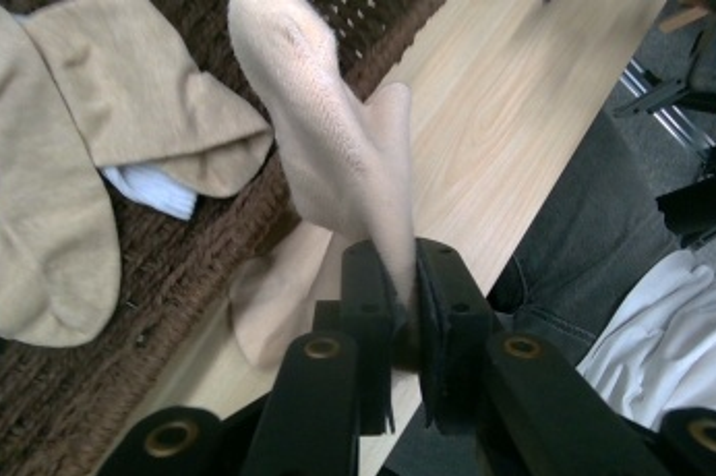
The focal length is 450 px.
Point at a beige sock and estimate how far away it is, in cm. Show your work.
Position in the image: (158, 114)
Edge pixels: (88, 147), (185, 52)
Size in pixels = sqrt((185 - 88)^2 + (147 - 52)^2) = 136 px
True size ≈ 6.8 cm
Depth = focal length * true size / size in pixels = 450 * 6.8 / 136 = 22.5 cm
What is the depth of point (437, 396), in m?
0.079
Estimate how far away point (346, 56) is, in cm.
25.9
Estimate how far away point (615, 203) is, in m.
0.434
